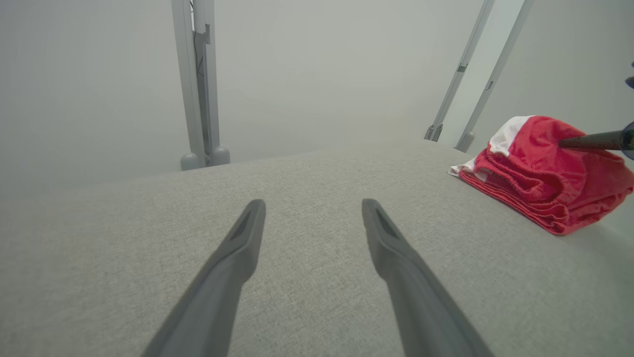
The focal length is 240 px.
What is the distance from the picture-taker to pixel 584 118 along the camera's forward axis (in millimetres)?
753

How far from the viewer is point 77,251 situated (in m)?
0.16

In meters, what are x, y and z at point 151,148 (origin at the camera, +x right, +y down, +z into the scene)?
(-0.354, -0.086, 0.513)

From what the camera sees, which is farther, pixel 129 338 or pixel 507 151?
pixel 507 151

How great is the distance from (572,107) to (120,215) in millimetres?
1211

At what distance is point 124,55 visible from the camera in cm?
40.7

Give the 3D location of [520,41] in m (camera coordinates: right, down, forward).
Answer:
(0.746, -0.538, 0.849)

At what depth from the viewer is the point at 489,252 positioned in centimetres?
22.5

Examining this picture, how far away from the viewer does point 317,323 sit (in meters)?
0.14

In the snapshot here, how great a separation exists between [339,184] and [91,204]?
244mm

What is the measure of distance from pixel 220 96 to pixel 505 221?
57.2 cm

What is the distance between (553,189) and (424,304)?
1.185ft

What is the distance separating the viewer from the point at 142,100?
45.9cm

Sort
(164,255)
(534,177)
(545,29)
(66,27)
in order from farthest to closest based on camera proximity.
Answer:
1. (545,29)
2. (66,27)
3. (534,177)
4. (164,255)

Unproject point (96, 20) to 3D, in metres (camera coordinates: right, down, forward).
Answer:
(-0.350, -0.268, 0.364)

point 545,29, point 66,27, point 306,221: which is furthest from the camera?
point 545,29

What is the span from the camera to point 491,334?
15.7 centimetres

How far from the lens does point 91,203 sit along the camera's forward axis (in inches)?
8.33

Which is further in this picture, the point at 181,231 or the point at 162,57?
the point at 162,57

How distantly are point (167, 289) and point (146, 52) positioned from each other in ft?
1.53

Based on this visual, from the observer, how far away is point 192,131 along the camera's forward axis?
54.7 centimetres

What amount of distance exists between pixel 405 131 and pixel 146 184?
0.98 m

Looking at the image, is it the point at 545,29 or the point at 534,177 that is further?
the point at 545,29
